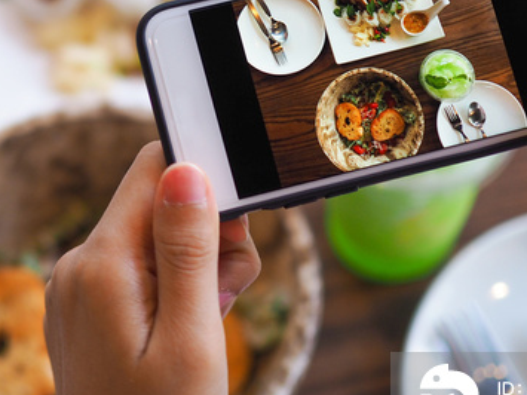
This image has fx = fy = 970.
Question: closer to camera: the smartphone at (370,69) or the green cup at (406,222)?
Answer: the smartphone

